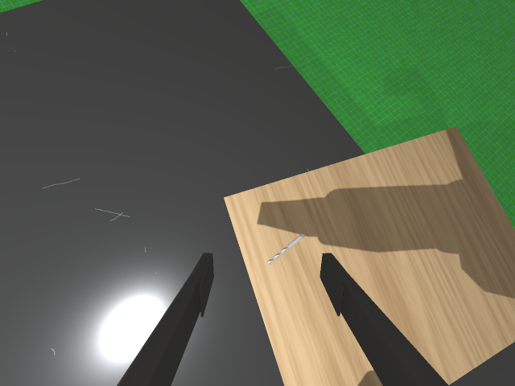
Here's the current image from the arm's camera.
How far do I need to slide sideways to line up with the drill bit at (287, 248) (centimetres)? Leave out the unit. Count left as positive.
-2.8
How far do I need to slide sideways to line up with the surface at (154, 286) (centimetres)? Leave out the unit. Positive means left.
10.9
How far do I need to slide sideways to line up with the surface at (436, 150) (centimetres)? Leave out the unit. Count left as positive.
-25.3
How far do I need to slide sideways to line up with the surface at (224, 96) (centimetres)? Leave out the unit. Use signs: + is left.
4.7
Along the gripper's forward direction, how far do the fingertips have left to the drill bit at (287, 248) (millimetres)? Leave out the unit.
83
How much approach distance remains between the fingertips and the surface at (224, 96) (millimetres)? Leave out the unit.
173
